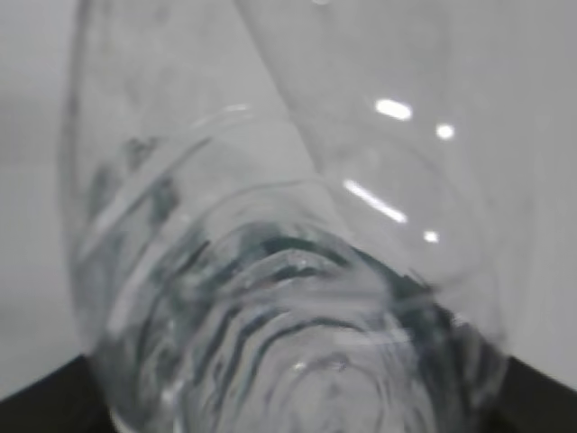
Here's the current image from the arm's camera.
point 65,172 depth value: 10.2 in
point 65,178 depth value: 10.1 in
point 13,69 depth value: 10.5 in
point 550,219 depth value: 14.8 in
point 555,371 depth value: 15.3 in
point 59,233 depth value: 9.4 in
